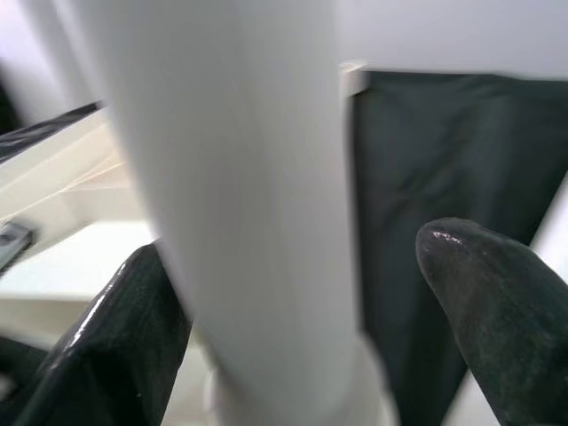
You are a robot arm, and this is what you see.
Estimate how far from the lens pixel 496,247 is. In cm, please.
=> ~7.2 centimeters
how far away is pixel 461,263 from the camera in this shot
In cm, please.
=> ~7.8 centimeters
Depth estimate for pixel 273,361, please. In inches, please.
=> ~2.7 inches
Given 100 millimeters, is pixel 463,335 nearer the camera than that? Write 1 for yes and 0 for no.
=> 1
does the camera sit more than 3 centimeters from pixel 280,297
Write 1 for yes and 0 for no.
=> 1
